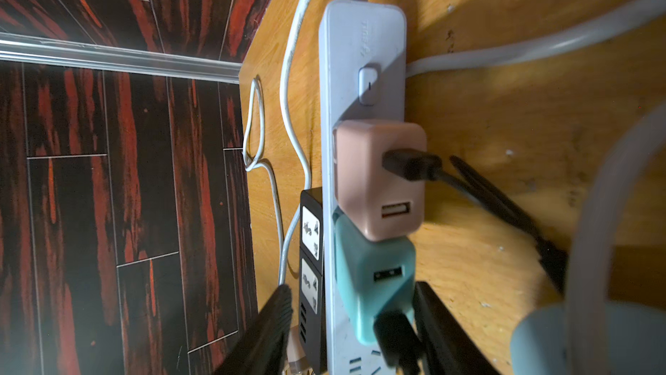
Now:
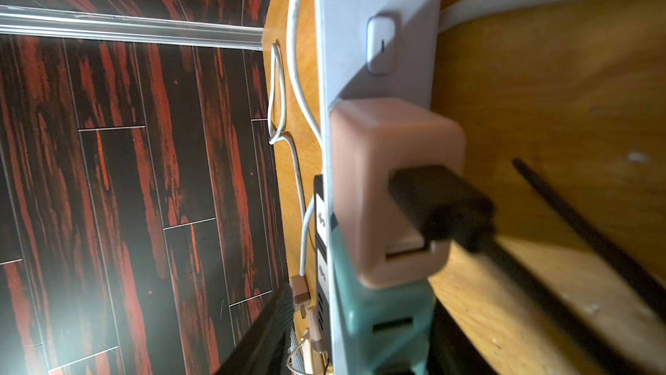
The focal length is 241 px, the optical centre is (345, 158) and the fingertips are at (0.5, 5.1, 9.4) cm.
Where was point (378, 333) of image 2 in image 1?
[377, 282]
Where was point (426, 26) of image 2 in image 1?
[397, 73]
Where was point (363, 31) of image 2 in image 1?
[356, 76]
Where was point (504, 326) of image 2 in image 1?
[454, 282]
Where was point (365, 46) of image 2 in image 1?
[357, 86]
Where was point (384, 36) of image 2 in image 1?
[370, 80]
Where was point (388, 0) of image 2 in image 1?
[371, 57]
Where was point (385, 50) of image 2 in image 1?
[371, 89]
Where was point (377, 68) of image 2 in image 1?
[365, 101]
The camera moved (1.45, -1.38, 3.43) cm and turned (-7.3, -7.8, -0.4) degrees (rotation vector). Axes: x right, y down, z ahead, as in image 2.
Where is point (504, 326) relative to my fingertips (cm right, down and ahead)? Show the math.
Same point in image 1: (454, 282)
Lens distortion: small
Corrected for the turn = (454, 282) rotated by (7.3, 7.8, 0.4) degrees = (488, 254)
Shift in y = 254 - 326 = -72 px
Pixels from centre = 254 - 158 = 96 px
Depth = (focal length * move down - pixels from centre * move ahead) / shift = (241 * (-1.38) - 96 * 3.43) / (-72) = (-332.58 - 329.28) / (-72) = -661.86 / (-72) = 9.2 cm
Right of the camera: about 6.0 cm
Down from the camera: about 6.0 cm
Offset = (right, down, depth) - fingertips = (6.0, 6.0, 9.2) - (0.5, 5.1, 9.4) = (5.5, 0.9, -0.2) cm
Between the fingers? no
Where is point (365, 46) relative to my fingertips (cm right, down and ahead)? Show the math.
Same point in image 1: (357, 86)
Lens distortion: small
Corrected for the turn = (357, 86) rotated by (7.3, 7.8, 0.4) degrees = (392, 50)
Shift in x = 392 - 365 = 27 px
Pixels from centre = 392 - 345 = 47 px
Depth = (focal length * move right - pixels from centre * move ahead) / shift = (241 * 1.45 - 47 * 3.43) / 27 = (349.45 - 161.21) / 27 = 188.24 / 27 = 7.0 cm
Right of the camera: about 0.6 cm
Down from the camera: about -3.0 cm
Offset = (right, down, depth) - fingertips = (0.6, -3.0, 7.0) - (0.5, 5.1, 9.4) = (0.1, -8.1, -2.4) cm
Between the fingers? no
